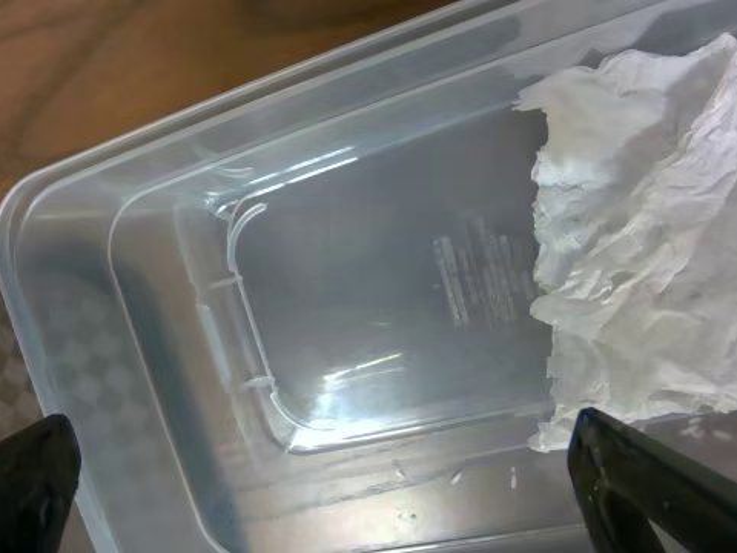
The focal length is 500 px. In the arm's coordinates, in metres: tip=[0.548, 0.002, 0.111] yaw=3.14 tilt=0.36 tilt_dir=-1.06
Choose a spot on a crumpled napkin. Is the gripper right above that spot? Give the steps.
Crumpled napkin: at (656, 263)
Spot straight below the gripper: (365, 327)
Gap right in the image ≈ 0.091 m
Gap up in the image ≈ 0.032 m
Image right, in the arm's axes = (cos(yaw), sin(yaw)) = (cos(3.14), sin(3.14)) = (-1.000, 0.002)
Image up, in the arm's axes = (-sin(yaw), cos(yaw)) = (-0.002, -1.000)
Move = gap right * image right + gap up * image up = 0.091 * (-1.000, 0.002) + 0.032 * (-0.002, -1.000) = (-0.091, -0.032) m
Goal = tip + move = (0.548, 0.002) + (-0.091, -0.032) = (0.457, -0.030) m
Distance to move = sqrt((-0.091)^2 + (-0.032)^2) = 0.096 m
Lined up (within 0.02 m)? 0.096 >= 0.02, so no
